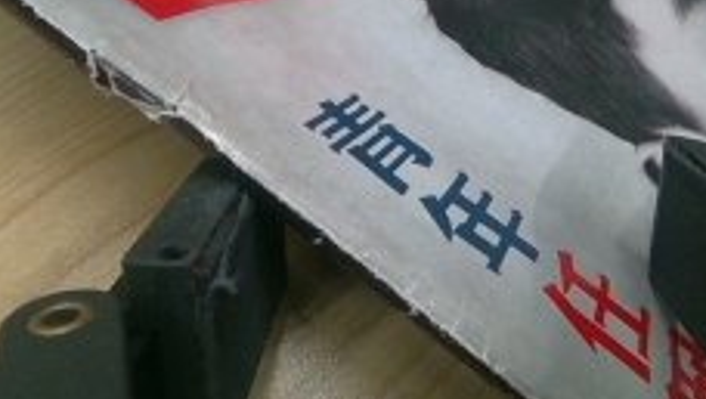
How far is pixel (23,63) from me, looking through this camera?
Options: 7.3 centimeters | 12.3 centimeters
12.3 centimeters
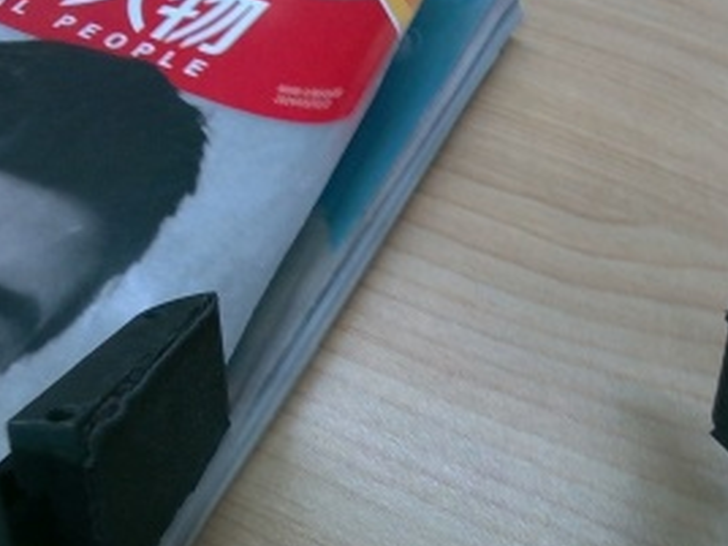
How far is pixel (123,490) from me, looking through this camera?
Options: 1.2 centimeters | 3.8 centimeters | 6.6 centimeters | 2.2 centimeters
6.6 centimeters
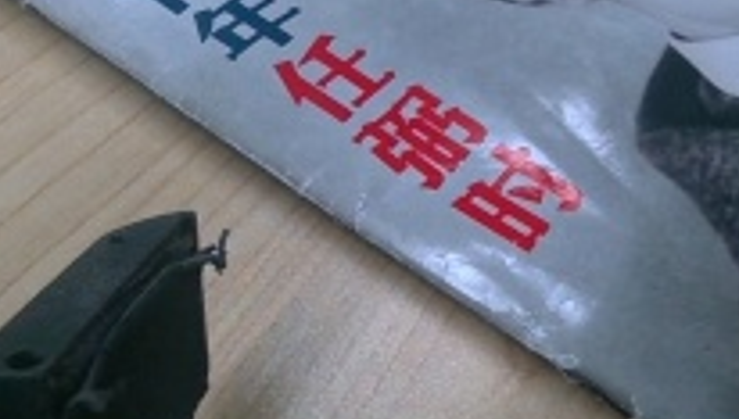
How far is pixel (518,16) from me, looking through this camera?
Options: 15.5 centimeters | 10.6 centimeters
15.5 centimeters
